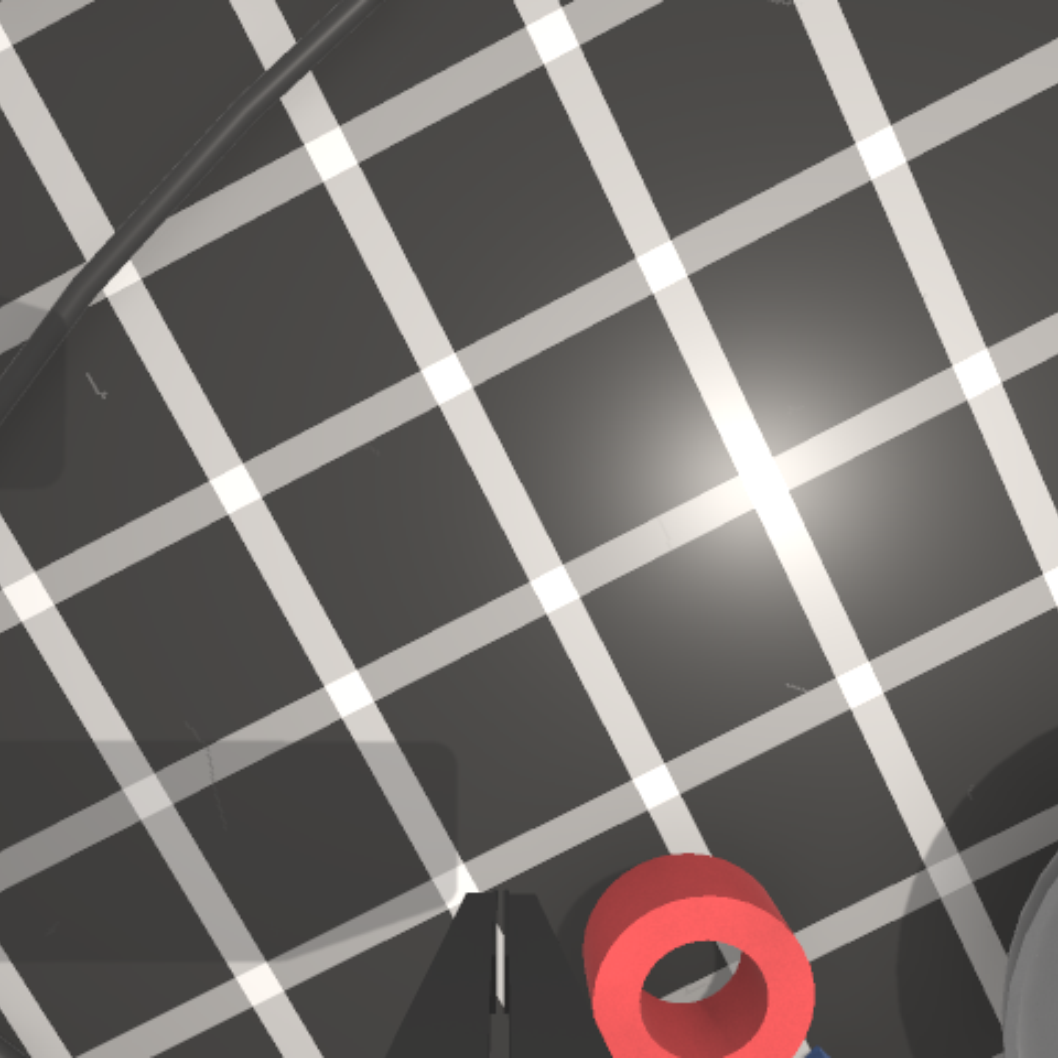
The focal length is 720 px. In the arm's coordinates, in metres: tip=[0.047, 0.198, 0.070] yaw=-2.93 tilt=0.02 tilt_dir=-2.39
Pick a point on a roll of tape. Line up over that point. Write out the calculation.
Roll of tape: at (686, 913)
Where the gripper would land: (496, 745)
Error right in the picture ≈ 0.047 m
Error up in the picture ≈ -0.035 m
Picture right, in the arm's axes = (cos(yaw), sin(yaw)) = (cos(-2.93), sin(-2.93)) = (-0.978, -0.210)
Picture up, in the arm's axes = (-sin(yaw), cos(yaw)) = (0.210, -0.978)
Move = error right * picture right + error up * picture up = 0.047 * (-0.978, -0.210) + (-0.035) * (0.210, -0.978) = (-0.053, 0.024) m
New position = tip + move = (0.047, 0.198) + (-0.053, 0.024) = (-0.006, 0.222) m
Length of the move = sqrt((-0.053)^2 + 0.024^2) = 0.058 m
Lined up to begin with (within 0.02 m)? 0.058 >= 0.02, so no
